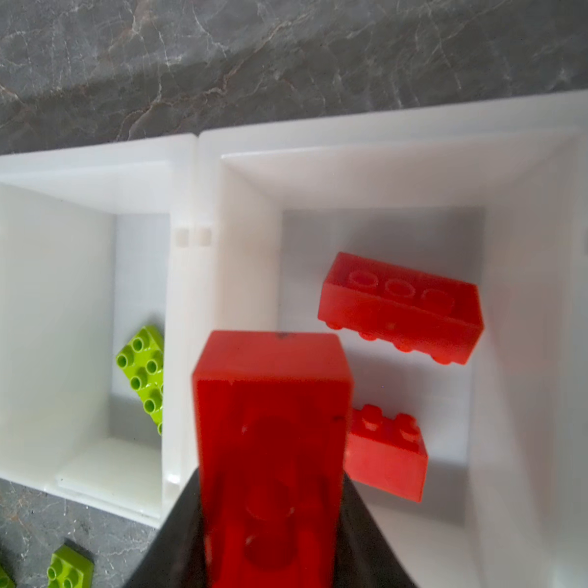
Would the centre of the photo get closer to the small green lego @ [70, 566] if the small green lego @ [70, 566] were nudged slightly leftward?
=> no
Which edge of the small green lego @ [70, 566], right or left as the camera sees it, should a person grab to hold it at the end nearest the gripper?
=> right
